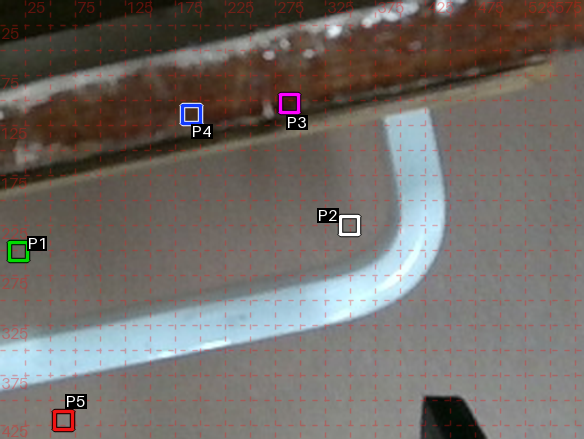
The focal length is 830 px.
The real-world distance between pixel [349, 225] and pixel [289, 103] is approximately 181 millimeters.
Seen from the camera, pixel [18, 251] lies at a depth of 286 millimeters.
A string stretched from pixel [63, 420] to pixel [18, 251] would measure 61 millimeters.
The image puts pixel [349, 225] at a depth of 287 millimeters.
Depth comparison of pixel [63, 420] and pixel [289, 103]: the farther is pixel [63, 420].
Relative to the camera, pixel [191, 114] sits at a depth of 107 millimeters.
